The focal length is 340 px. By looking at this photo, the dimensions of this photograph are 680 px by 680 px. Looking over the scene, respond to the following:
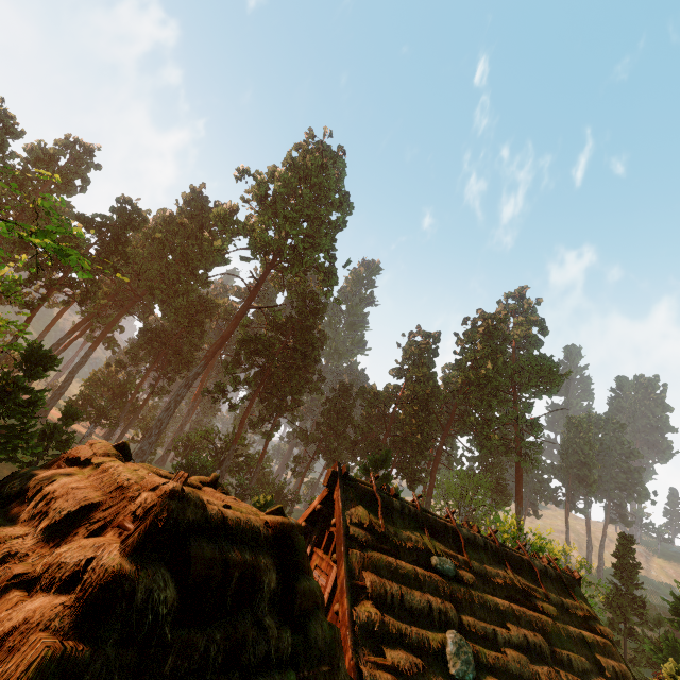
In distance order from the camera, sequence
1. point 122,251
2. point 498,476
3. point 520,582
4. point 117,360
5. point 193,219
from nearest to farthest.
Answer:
point 520,582
point 122,251
point 117,360
point 193,219
point 498,476

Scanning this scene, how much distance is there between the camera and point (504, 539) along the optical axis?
2048cm

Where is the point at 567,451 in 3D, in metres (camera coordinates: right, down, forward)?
(48.93, 23.84, 73.00)

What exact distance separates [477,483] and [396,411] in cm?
1575

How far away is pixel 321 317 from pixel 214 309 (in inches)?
661

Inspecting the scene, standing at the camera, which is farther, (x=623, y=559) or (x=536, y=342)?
(x=536, y=342)

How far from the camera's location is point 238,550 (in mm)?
4965

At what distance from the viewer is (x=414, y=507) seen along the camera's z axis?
12203 millimetres

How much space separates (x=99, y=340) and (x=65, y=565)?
46211mm

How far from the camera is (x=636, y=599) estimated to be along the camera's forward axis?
3975cm

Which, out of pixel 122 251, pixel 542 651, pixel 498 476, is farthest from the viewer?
pixel 498 476

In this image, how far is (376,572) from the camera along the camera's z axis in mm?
9102

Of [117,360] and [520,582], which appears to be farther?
[117,360]

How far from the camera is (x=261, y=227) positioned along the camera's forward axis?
3747 cm

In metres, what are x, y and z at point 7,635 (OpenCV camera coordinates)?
(-3.00, 2.68, 3.07)

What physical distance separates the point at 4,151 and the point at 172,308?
2189cm

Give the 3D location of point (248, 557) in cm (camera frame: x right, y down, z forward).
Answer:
(-135, 320, 500)

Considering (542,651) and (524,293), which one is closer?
(542,651)

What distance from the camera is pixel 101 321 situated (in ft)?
152

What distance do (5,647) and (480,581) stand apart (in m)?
12.5

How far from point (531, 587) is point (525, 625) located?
2.03 metres

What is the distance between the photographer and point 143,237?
46094 millimetres

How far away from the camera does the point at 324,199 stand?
47.6 meters
